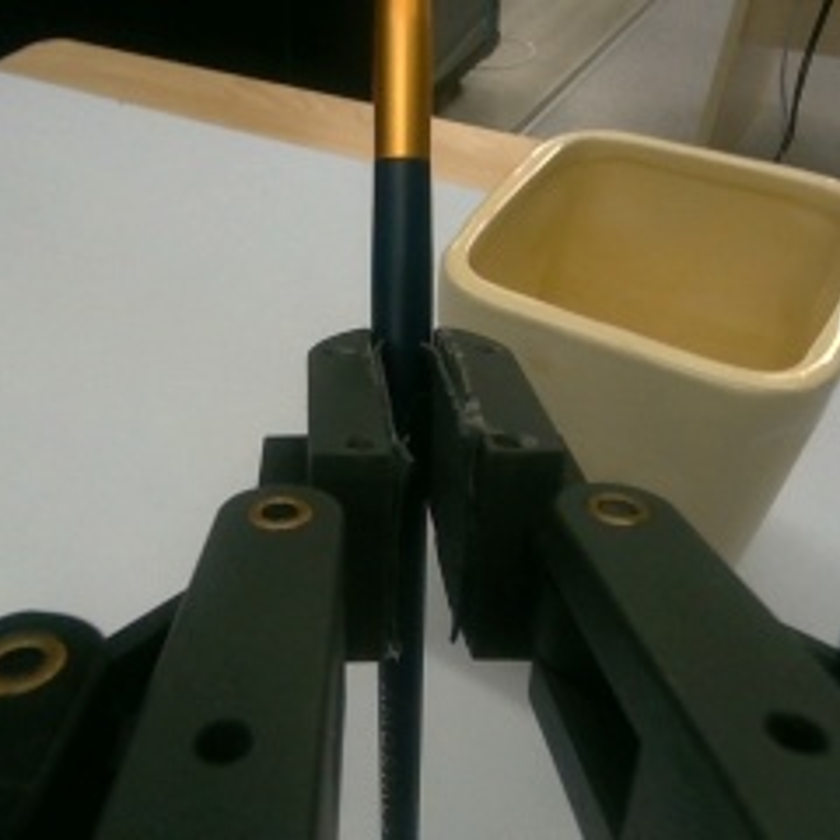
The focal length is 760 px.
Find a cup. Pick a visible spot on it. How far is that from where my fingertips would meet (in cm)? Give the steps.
Where the fingertips would meet: pixel (408, 463), depth ≈ 11.2 cm
Cup: pixel (663, 264), depth ≈ 21.5 cm
Ahead = object depth - fingertip depth = 21.5 - 11.2 = 10.3 cm
Right of the fingertips ≈ 8.0 cm
Down from the fingertips ≈ -5.1 cm
Straight-line distance = √(ahead² + right² + down²) = √(10.3² + 8.0² + (-5.1)²) = 14.0 cm
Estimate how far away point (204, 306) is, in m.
0.348
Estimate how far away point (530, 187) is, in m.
0.195
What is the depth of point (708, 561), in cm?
6.7
